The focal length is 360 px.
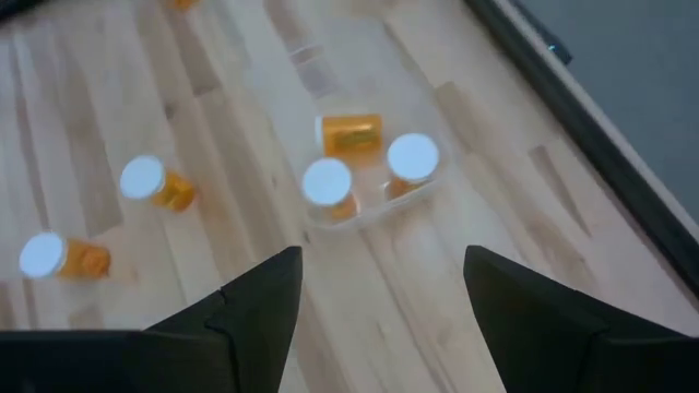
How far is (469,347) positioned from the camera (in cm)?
33.1

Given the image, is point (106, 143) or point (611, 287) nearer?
point (611, 287)

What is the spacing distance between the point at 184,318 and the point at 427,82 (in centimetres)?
40.6

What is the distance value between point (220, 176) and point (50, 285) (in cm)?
23.0

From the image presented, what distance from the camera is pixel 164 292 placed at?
1.259 ft

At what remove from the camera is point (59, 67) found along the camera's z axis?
49.8cm

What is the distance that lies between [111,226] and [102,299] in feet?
0.27

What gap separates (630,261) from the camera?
334 millimetres

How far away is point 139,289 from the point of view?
0.39 meters

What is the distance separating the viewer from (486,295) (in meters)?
0.09

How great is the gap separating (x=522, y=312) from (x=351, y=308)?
29.4cm

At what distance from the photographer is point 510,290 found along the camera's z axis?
80 millimetres

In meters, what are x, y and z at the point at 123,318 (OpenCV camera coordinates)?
(-0.246, 0.130, 0.381)

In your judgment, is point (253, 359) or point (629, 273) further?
point (629, 273)

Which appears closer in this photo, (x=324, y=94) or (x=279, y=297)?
(x=279, y=297)

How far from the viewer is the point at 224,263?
384mm

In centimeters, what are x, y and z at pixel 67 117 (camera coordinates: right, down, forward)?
(-38.1, -10.9, 47.1)
